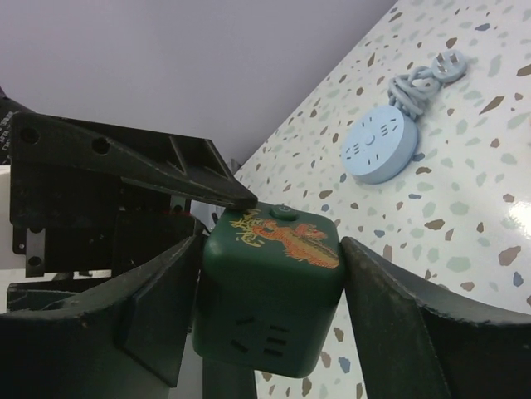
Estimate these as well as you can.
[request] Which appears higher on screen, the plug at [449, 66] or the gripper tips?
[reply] the plug at [449, 66]
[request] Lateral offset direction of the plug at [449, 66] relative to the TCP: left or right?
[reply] right
